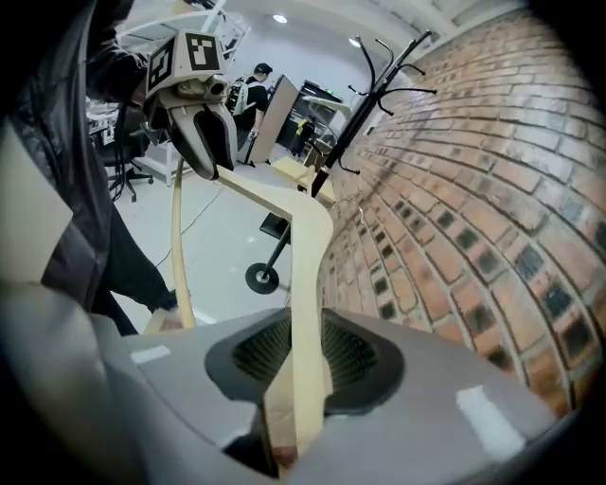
### Depth of the spot at pixel (331, 274) from the viewer in mm? Answer in JSON.
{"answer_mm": 666}

### Report the depth value at the spot at pixel (249, 193). (Unit: mm) Answer in JSON.
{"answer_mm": 148}

### How much farther from the viewer is the spot at pixel (345, 173) than the spot at pixel (421, 239) in mm? Answer in JSON.
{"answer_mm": 966}

### How far away from the viewer does the spot at pixel (400, 153) sit in mm? Answer in JSON.
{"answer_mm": 535}

### In this picture, how far from the camera is the spot at pixel (214, 231) in mm? Answer in JSON.
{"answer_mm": 1248}

### For this image, is the spot at pixel (208, 224) less than 2400 mm away from the camera? Answer in JSON.
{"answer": true}

### How far does the spot at pixel (421, 239) sit from the spot at pixel (214, 231) in mm? Answer in JSON.
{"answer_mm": 1507}

